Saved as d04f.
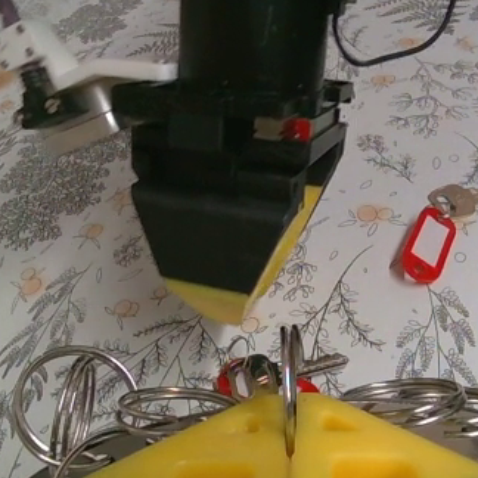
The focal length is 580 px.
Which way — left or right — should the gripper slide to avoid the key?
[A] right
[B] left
[B]
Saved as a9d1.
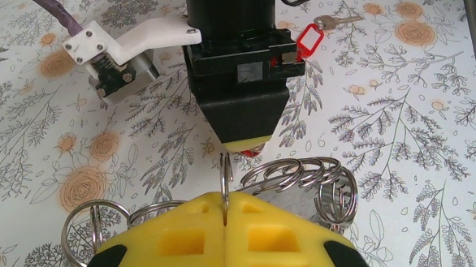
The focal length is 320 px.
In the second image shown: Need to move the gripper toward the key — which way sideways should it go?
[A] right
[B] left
[A]
